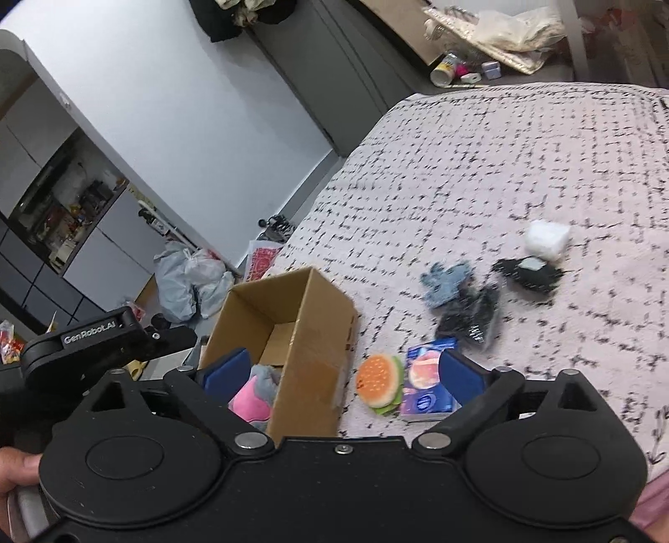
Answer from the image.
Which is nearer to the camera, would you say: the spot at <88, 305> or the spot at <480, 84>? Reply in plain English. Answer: The spot at <480, 84>, it seems.
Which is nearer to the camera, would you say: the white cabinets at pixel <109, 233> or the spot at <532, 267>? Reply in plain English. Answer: The spot at <532, 267>, it seems.
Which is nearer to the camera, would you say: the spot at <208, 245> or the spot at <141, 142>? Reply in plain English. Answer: The spot at <141, 142>, it seems.
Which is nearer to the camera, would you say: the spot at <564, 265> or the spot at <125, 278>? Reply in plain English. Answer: The spot at <564, 265>, it seems.
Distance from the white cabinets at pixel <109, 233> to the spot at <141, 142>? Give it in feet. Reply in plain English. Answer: 4.2ft or so.
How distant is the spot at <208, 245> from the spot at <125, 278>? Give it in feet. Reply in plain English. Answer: Close to 4.2ft.
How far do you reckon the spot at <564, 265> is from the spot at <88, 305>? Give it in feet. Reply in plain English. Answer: I get 10.4ft.
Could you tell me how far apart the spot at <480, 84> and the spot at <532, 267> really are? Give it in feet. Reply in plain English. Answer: The distance is about 2.1ft.
